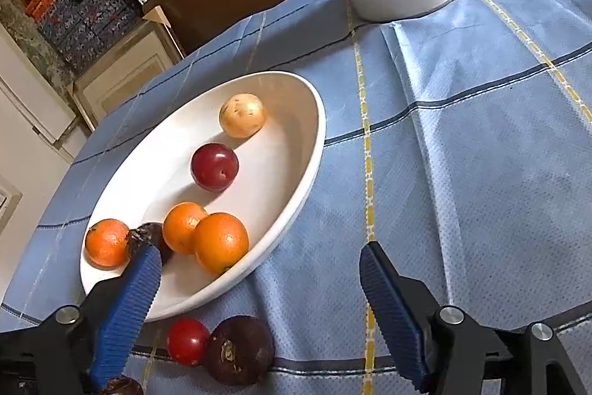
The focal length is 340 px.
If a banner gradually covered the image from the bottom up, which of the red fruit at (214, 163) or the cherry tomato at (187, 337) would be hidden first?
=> The cherry tomato.
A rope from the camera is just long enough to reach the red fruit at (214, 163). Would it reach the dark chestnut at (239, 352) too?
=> Yes.
